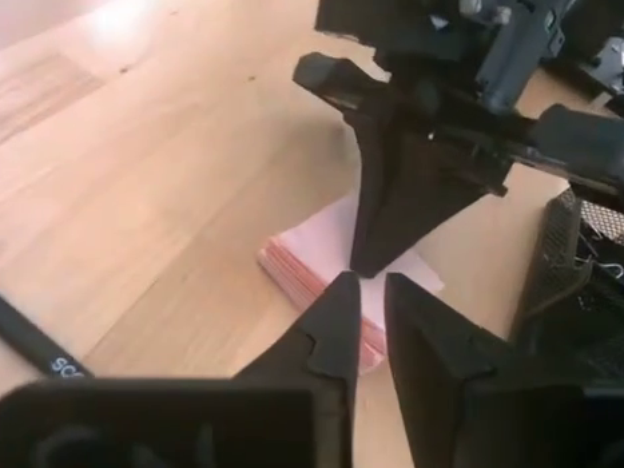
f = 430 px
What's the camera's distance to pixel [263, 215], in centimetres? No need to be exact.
About 23 cm from the camera.

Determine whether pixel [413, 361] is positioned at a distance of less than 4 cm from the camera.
No.

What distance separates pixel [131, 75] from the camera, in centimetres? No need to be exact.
Roughly 25 cm from the viewpoint.

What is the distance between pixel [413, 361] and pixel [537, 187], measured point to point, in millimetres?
Roughly 305 mm.

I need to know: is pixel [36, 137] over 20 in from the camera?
No.

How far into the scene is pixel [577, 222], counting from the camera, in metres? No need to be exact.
Around 0.27 m.

